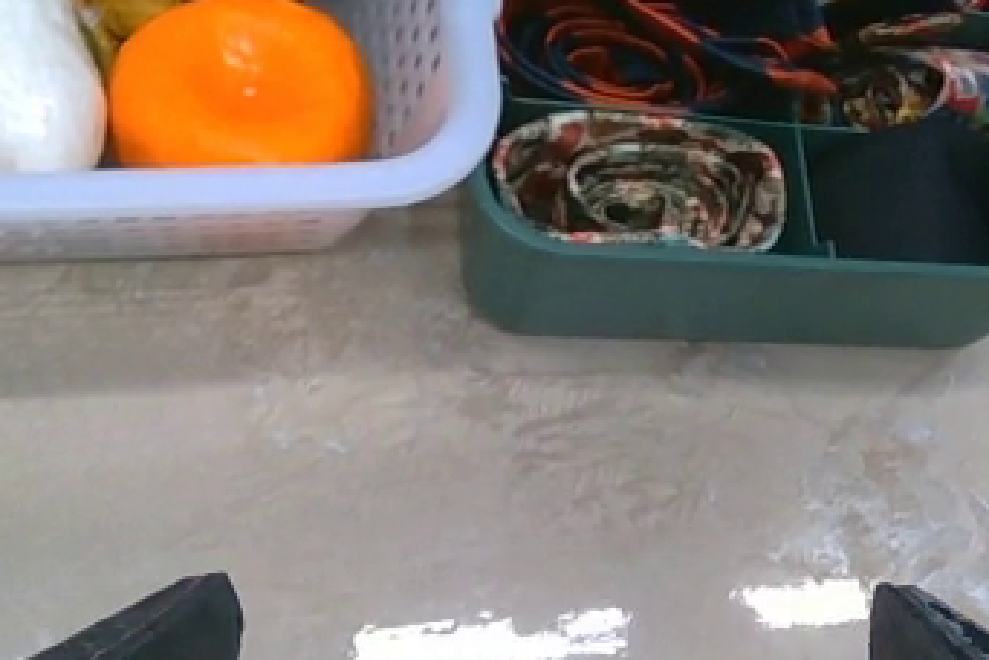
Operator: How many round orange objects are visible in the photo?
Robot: There is one round orange object.
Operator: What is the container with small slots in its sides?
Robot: A plastic basket
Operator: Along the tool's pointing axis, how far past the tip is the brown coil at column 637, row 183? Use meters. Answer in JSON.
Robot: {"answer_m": 0.24}
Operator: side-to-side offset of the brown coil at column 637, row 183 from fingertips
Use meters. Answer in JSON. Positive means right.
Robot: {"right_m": 0.02}
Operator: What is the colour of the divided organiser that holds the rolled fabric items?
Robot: Dark green
